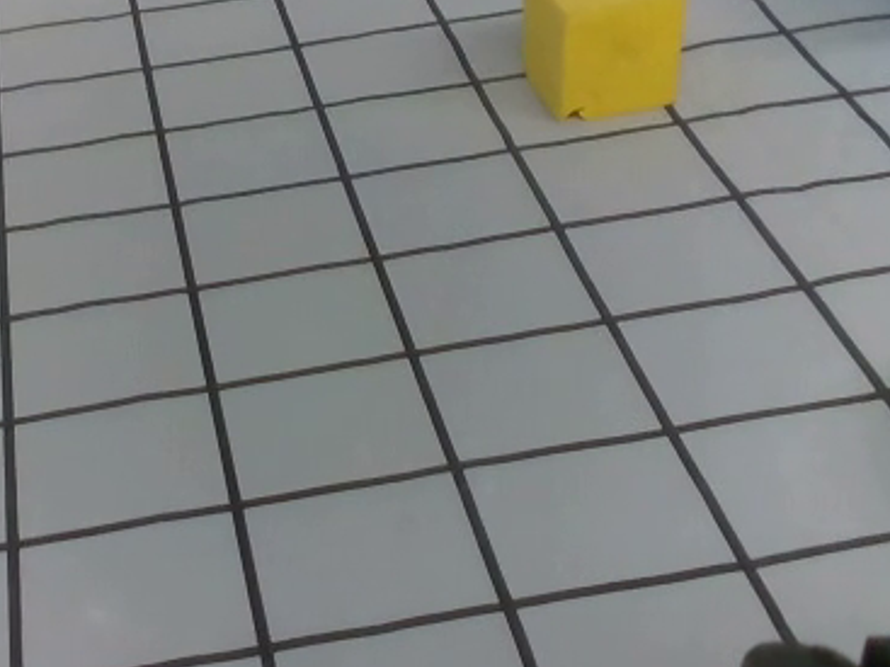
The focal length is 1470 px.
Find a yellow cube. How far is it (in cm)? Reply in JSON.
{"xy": [605, 8], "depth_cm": 43.4}
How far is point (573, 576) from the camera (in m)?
0.32
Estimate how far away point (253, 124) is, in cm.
47.5
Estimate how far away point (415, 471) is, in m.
0.34
